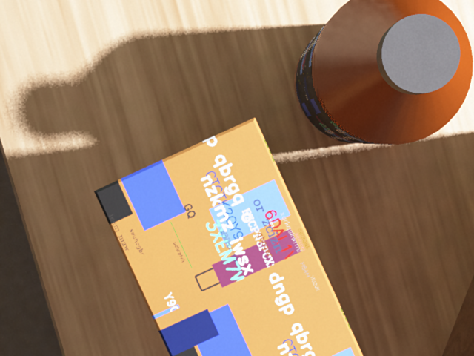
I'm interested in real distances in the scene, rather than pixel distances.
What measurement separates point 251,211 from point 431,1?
17.9 centimetres

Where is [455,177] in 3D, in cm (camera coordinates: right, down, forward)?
(12.7, 0.0, 59.8)

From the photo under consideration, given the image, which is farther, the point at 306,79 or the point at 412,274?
the point at 412,274

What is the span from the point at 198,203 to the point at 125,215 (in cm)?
2.2

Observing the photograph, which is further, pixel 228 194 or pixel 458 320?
pixel 458 320

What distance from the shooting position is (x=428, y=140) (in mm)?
597

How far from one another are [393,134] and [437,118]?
0.020 metres

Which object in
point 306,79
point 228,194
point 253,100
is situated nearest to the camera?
point 228,194

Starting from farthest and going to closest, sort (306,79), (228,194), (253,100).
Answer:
(253,100) > (306,79) > (228,194)

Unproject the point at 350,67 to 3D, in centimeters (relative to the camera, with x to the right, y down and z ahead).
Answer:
(4.7, -4.6, 43.0)

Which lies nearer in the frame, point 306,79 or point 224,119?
point 306,79

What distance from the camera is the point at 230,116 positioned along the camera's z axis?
0.595 meters

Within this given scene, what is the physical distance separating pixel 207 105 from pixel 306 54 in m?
0.090

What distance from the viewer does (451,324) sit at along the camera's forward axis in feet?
1.972

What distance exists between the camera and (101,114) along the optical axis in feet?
1.950

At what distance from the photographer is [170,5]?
592 mm

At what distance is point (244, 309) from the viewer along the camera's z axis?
310mm

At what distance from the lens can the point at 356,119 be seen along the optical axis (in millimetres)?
445

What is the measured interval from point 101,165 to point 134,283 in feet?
0.234

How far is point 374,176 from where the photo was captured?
0.597m

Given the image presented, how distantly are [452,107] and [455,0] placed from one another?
168 millimetres

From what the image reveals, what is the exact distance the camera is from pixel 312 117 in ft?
1.810

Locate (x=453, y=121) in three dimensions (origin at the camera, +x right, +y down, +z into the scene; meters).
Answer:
(0.125, -0.033, 0.597)
